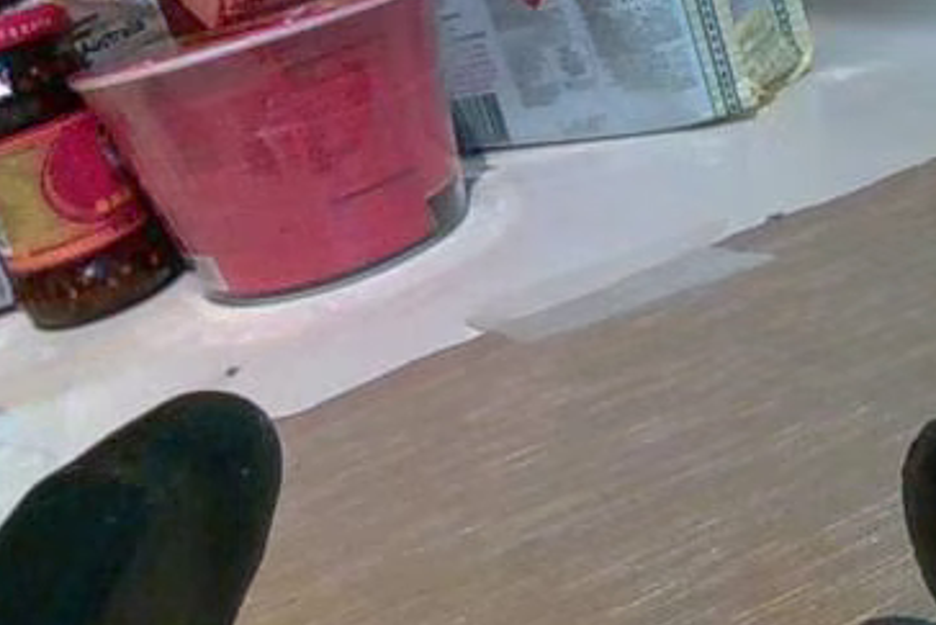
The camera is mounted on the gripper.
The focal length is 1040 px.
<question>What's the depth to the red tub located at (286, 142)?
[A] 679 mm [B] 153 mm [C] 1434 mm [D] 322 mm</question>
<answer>[D] 322 mm</answer>
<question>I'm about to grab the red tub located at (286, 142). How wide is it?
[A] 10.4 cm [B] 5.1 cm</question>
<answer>[A] 10.4 cm</answer>
